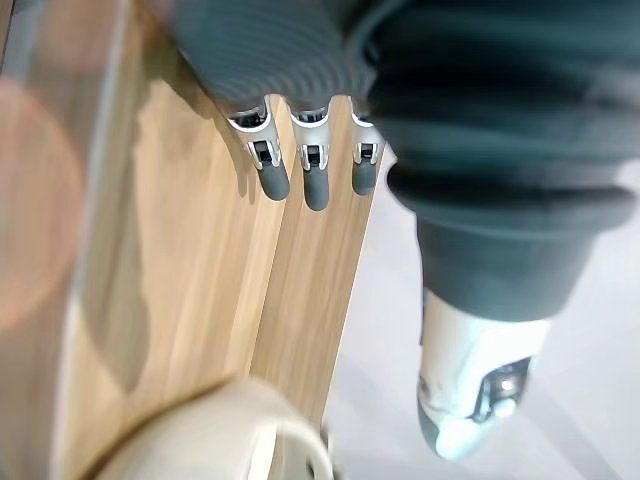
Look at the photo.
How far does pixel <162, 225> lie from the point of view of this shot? 8.9 centimetres
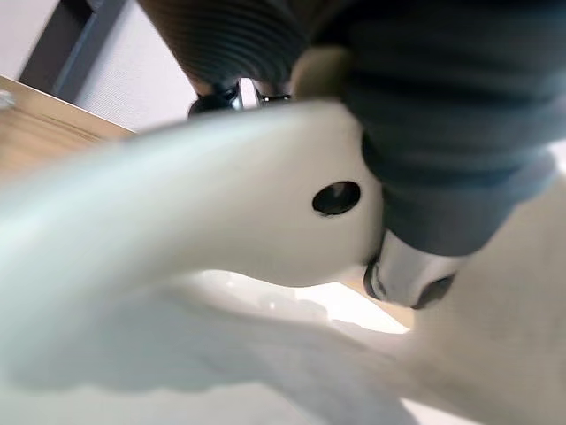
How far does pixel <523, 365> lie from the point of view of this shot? 9.7 centimetres
